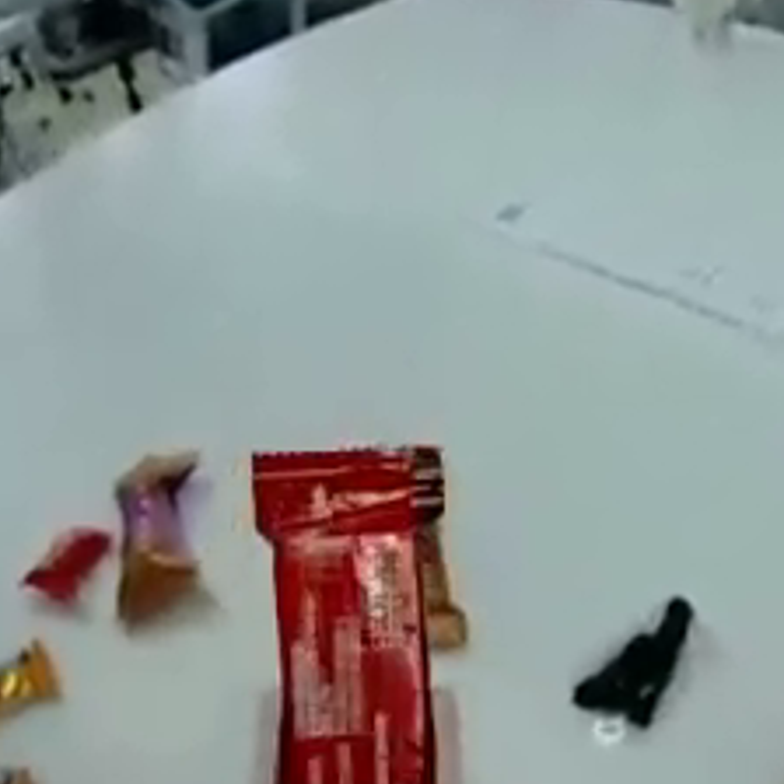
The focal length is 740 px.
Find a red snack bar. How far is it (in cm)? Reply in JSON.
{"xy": [337, 512], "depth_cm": 13.8}
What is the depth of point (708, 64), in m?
0.588
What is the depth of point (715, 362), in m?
0.327
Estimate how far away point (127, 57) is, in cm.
209.6
